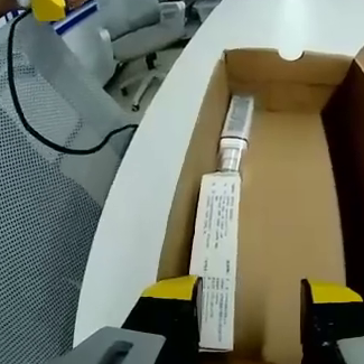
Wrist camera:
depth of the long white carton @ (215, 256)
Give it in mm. approximately 133 millimetres
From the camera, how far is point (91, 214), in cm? approximately 27.3 centimetres
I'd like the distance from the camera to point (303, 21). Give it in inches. approximately 18.3 inches
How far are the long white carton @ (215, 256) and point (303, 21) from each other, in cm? approximately 64.6 centimetres
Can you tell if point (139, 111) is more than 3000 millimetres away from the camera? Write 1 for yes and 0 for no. 0
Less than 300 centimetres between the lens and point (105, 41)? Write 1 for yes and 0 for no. 1
